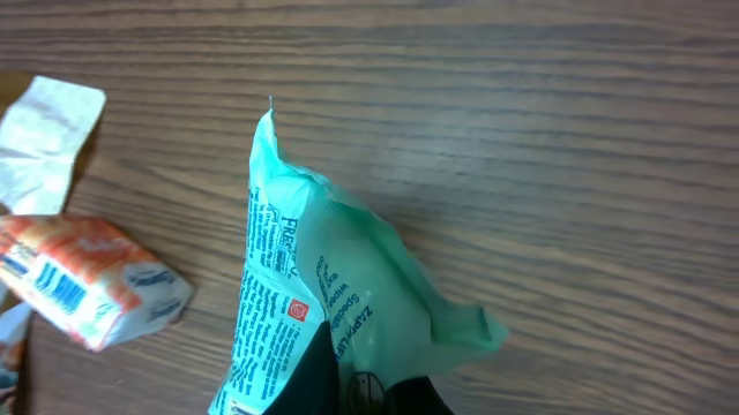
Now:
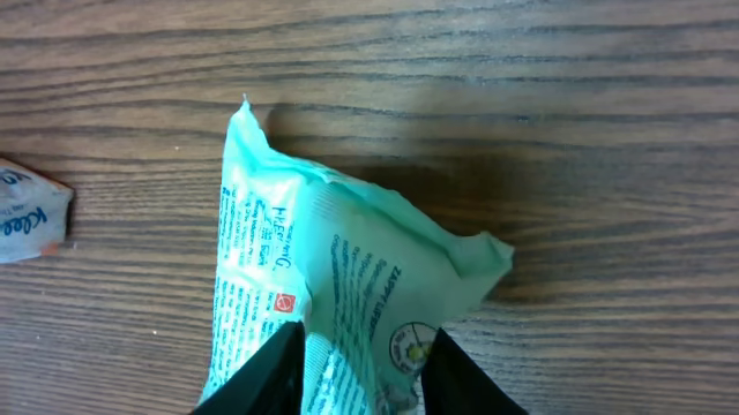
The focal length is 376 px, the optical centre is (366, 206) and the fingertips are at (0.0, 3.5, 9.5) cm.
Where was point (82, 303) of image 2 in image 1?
[169, 364]
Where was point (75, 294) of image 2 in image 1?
[166, 357]
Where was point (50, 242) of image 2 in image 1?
[168, 320]
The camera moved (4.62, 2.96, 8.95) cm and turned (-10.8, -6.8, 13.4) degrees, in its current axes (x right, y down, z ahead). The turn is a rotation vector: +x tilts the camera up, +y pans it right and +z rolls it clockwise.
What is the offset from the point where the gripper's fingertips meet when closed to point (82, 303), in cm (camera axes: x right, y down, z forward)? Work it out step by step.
Same point in image 1: (169, 364)
Lens distortion: small
With the camera's turn undone = (169, 364) rotated by (10.8, 6.8, -13.4) degrees = (262, 312)
Parallax in x = 262 - 82 = 180 px
Pixels from centre = 262 - 366 = -104 px
Depth = (focal length · move right - pixels from centre · move ahead) / parallax = (376 · 4.62 - (-104) · 8.95) / 180 = (1737.12 - (-930.8)) / 180 = 2667.92 / 180 = 14.8 cm
Right of the camera = (x - centre x) · depth / focal length = (82 - 366) · 14.8 / 376 = -11.2 cm
Down from the camera = (y - centre y) · depth / focal length = (303 - 206) · 14.8 / 376 = 3.8 cm
Offset = (right, down, depth) - fingertips = (-11.2, 3.8, 14.8) - (0.0, 3.5, 9.5) = (-11.2, 0.3, 5.3) cm
Between the fingers? no
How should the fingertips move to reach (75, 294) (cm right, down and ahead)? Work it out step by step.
Same point in image 1: (166, 357)
Lens distortion: small
With the camera's turn undone = (166, 357) rotated by (10.8, 6.8, -13.4) degrees = (258, 307)
Parallax in x = 258 - 75 = 183 px
Pixels from centre = 258 - 366 = -108 px
Depth = (focal length · move right - pixels from centre · move ahead) / parallax = (376 · 4.62 - (-108) · 8.95) / 183 = (1737.12 - (-966.6)) / 183 = 2703.72 / 183 = 14.8 cm
Right of the camera ≈ -11.6 cm
Down from the camera ≈ 3.5 cm
Offset = (right, down, depth) - fingertips = (-11.6, 3.5, 14.8) - (0.0, 3.5, 9.5) = (-11.6, 0.0, 5.3) cm
Between the fingers? no
